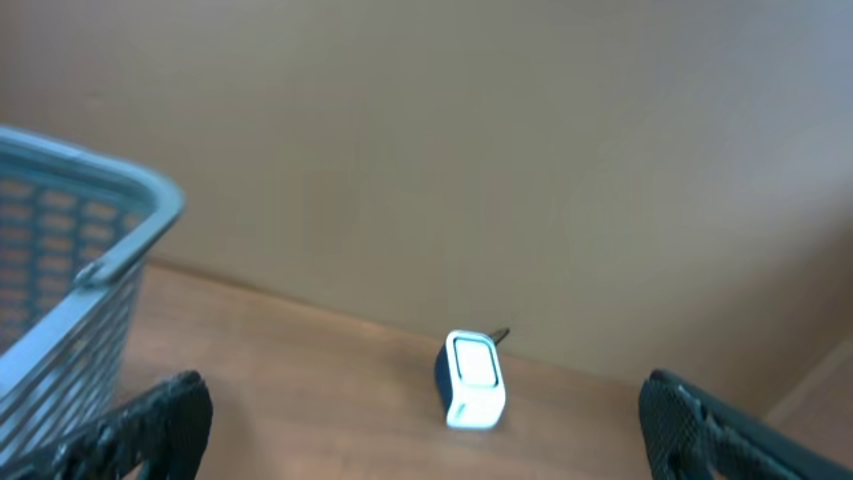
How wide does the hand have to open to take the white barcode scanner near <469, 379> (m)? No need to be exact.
0.10
